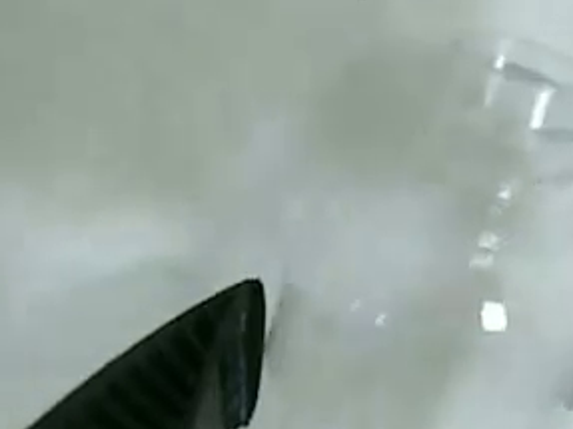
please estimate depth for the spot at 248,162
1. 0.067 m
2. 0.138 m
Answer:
2. 0.138 m
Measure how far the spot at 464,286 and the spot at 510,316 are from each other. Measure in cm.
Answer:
0.9 cm
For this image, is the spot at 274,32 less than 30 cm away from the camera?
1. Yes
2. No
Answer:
1. Yes
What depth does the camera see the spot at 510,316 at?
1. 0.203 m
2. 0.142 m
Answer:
2. 0.142 m
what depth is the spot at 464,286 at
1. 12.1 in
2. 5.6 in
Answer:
2. 5.6 in
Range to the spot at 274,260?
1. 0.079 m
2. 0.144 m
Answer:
2. 0.144 m
